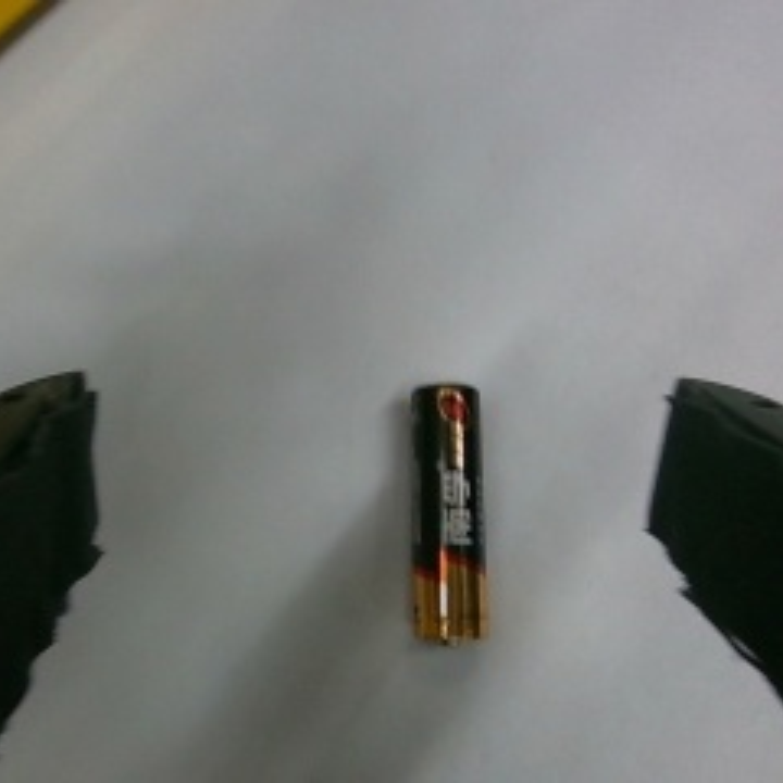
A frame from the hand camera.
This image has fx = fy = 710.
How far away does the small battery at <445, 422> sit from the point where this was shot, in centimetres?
13.8 centimetres
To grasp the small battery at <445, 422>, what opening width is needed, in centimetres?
1.2 centimetres
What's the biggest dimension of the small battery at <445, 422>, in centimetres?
4.8 centimetres
